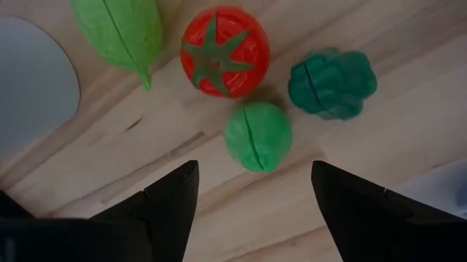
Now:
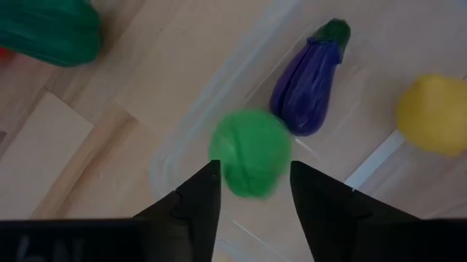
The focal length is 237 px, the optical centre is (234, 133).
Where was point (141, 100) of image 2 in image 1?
[340, 144]
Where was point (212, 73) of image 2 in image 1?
[417, 142]
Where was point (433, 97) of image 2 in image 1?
out of view
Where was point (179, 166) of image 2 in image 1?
hidden
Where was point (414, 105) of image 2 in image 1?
out of view
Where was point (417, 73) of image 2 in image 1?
out of view
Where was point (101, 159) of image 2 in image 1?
[278, 176]
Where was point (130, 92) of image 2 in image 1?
[335, 136]
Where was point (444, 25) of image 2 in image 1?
out of view
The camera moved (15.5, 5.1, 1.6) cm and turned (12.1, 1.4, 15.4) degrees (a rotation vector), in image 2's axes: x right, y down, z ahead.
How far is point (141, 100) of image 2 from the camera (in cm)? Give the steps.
Match in image 1: (340, 144)
Lens distortion: small
With the camera's turn undone = (340, 144) rotated by (-12.1, -1.4, -15.4) degrees = (341, 166)
Shift in x = 341 - 141 = 200 px
Pixels from centre = 341 - 234 = 107 px
Depth = (focal length * move right - pixels from centre * move ahead) / shift = (237 * 15.5 - 107 * 1.6) / 200 = (3673.5 - 171.2) / 200 = 3502.3 / 200 = 17.5 cm
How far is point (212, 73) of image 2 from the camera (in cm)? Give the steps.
Match in image 1: (417, 142)
Lens distortion: small
With the camera's turn undone = (417, 142) rotated by (-12.1, -1.4, -15.4) degrees = (412, 143)
Shift in x = 412 - 212 = 200 px
Pixels from centre = 412 - 234 = 178 px
Depth = (focal length * move right - pixels from centre * move ahead) / shift = (237 * 15.5 - 178 * 1.6) / 200 = (3673.5 - 284.8) / 200 = 3388.7 / 200 = 16.9 cm
